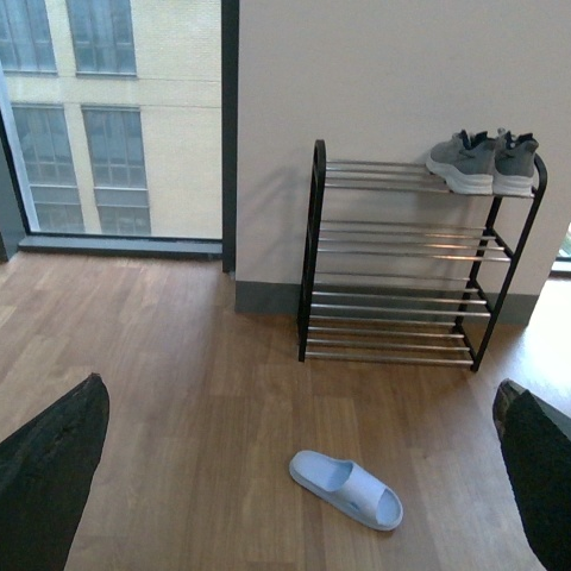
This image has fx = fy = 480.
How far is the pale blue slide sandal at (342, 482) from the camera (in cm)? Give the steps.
Physical span: about 19.3 cm
Edge pixels: (297, 453), (400, 520)
Apparent span = sqrt((400 - 297)^2 + (520 - 453)^2) = 123 px
Distance = focal length * physical span / apparent span = 480 * 19.3 / 123 = 75.3 cm
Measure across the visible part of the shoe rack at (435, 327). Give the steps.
Physical span: about 45.0 cm
Edge pixels: (304, 250), (518, 265)
Apparent span = sqrt((518 - 304)^2 + (265 - 250)^2) = 215 px
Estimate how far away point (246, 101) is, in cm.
99.2
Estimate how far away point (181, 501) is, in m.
0.81
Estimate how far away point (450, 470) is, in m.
0.86
